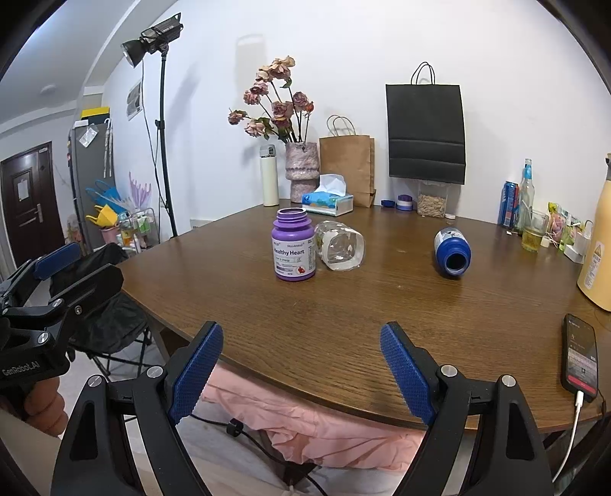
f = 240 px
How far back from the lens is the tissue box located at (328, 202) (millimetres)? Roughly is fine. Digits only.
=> 677
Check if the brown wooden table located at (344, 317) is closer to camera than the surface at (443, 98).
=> yes
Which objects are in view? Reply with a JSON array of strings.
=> ["wooden table", "purple bottle", "clear container lying on its side", "blue and white bottle lying on its side", "vase of flowers", "tissue box", "brown paper bag", "black paper bag", "phone with cable", "lamp on a stand", "door"]
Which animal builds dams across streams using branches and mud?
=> Beavers build dams out of branches and mud.
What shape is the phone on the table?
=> The phone is a flat rectangle with rounded corners.
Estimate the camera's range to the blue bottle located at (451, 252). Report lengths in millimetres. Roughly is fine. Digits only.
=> 303
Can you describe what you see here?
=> A brown wooden table against a white wall holds bottles, a vase of flowers, paper bags and a phone, with gripper jaws in the foreground.
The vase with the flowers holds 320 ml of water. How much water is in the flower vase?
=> 320 ml.
